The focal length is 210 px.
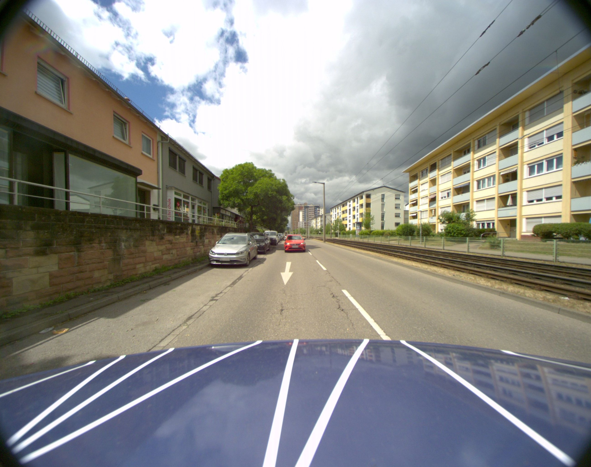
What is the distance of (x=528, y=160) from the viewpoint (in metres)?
20.3

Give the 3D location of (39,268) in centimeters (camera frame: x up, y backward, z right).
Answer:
(-62, -387, -480)

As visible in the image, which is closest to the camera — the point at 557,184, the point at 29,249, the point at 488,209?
the point at 29,249

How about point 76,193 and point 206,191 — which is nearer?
point 76,193

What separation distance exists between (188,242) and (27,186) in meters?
5.09

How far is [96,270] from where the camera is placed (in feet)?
16.4

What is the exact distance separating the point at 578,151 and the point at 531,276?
19014 mm

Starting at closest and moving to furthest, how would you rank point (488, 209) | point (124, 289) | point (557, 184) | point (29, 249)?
point (29, 249) → point (124, 289) → point (557, 184) → point (488, 209)

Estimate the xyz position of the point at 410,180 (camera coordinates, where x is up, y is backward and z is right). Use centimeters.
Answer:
(1179, -4424, 2440)

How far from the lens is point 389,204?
60569 mm

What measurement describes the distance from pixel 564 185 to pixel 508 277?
17675 millimetres

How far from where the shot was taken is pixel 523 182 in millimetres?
20699

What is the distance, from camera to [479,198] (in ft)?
86.2

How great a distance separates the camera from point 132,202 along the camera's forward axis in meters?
10.5

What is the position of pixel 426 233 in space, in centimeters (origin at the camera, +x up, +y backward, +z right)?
(28, -2588, 1616)

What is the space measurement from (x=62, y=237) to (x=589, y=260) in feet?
69.0

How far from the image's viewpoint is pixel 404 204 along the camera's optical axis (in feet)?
199

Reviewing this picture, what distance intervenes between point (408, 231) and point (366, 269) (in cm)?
2543

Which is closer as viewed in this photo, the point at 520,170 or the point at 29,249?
the point at 29,249

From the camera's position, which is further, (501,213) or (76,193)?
(501,213)

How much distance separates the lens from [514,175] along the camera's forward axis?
23021mm

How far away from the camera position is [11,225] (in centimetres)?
346

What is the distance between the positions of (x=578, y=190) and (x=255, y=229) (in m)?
30.4
